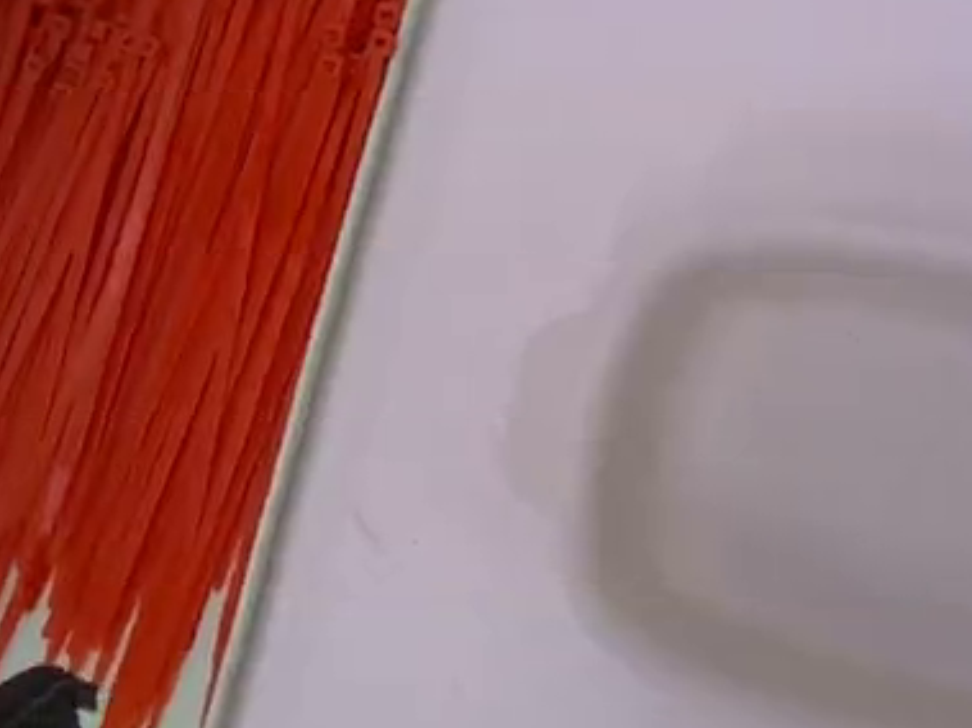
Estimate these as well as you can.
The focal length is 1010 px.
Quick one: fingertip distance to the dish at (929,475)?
about 25.0 cm
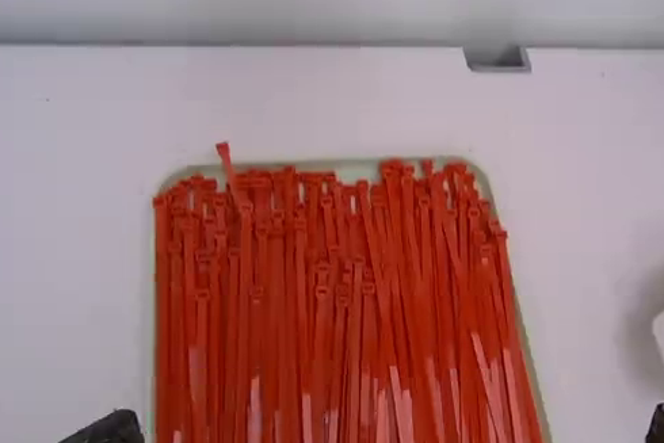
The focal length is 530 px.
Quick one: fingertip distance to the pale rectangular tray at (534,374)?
about 31.6 cm
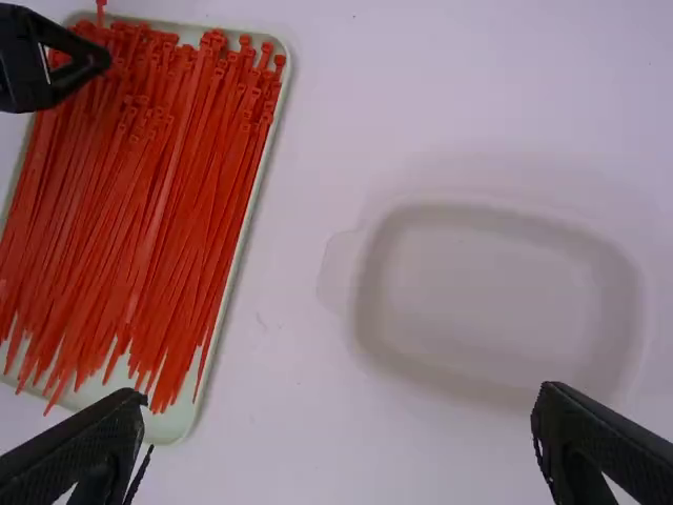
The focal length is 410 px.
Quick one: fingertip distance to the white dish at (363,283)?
about 21.4 cm
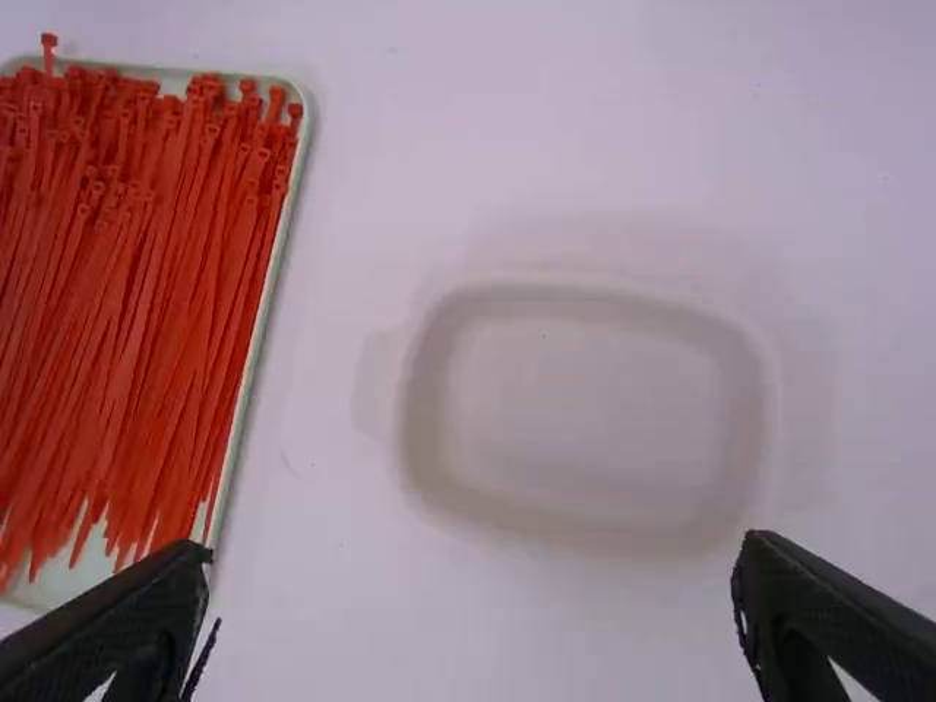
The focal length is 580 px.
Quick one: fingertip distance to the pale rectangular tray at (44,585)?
about 41.4 cm
